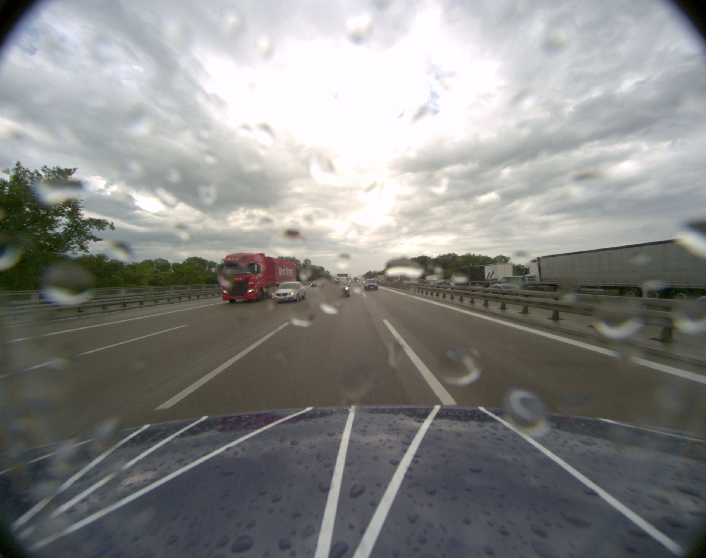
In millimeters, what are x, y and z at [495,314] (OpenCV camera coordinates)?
(5671, 1310, 9929)

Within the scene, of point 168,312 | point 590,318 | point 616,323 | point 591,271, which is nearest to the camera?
point 616,323

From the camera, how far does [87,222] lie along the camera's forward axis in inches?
904

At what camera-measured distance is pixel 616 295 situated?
18.2 m

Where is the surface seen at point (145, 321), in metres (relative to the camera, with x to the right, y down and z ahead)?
(-9.51, 1.80, 11.30)

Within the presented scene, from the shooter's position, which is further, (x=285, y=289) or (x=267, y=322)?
(x=285, y=289)

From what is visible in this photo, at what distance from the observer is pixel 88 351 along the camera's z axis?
257 inches

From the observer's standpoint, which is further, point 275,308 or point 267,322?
point 275,308

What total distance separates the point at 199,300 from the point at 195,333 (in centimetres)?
1791

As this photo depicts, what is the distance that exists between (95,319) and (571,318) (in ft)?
64.9

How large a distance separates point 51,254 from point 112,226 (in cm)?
514

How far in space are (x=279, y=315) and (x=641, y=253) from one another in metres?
23.5

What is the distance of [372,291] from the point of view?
30480 millimetres

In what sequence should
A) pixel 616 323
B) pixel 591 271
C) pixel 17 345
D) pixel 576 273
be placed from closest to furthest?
1. pixel 616 323
2. pixel 17 345
3. pixel 591 271
4. pixel 576 273

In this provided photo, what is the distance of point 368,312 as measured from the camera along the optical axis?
12093 mm

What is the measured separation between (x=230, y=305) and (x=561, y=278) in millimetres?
28567

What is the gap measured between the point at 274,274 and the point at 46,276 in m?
25.4

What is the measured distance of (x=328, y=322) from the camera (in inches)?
376

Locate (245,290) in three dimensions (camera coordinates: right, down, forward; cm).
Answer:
(-802, 64, 1827)

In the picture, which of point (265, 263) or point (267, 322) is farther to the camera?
point (265, 263)

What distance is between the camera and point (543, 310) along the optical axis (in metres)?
7.74

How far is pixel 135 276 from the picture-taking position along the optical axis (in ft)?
156

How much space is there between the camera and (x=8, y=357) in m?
6.15
